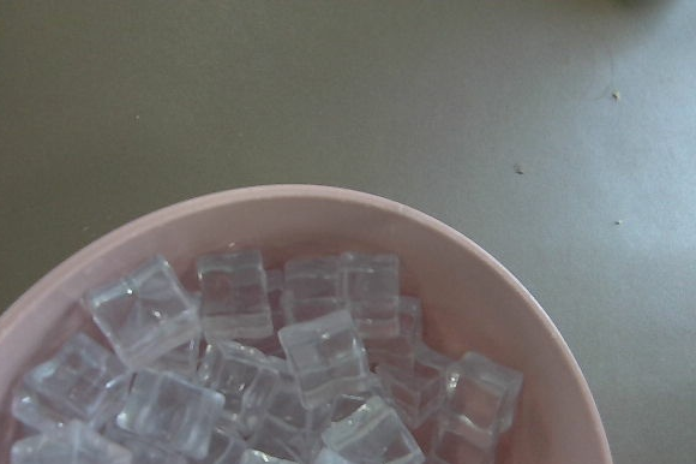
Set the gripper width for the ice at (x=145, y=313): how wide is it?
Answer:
about 2.5cm
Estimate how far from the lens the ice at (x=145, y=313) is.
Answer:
about 15.9cm
